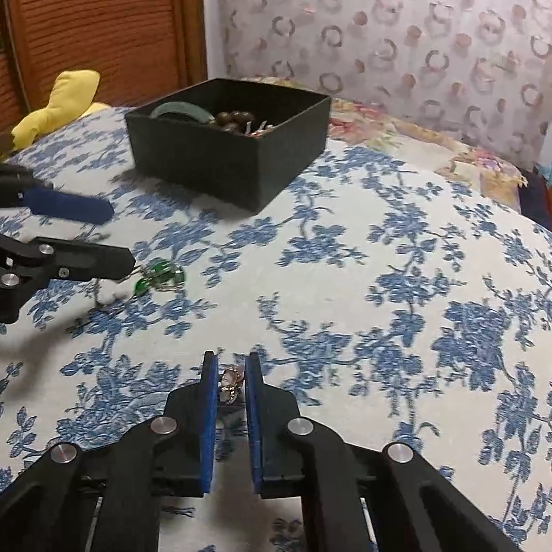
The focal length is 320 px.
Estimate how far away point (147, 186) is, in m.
0.251
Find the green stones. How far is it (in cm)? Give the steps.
Location: (160, 276)
Edge pixels: (137, 280), (184, 271)
Apparent size = sqrt((184 - 137)^2 + (280 - 271)^2) = 48 px
True size ≈ 2.8 cm
Depth = focal length * true size / apparent size = 320 * 2.8 / 48 = 18.7 cm
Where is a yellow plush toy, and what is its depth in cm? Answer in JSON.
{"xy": [60, 103], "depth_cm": 53.8}
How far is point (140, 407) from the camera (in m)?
0.133
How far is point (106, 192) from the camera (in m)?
0.250
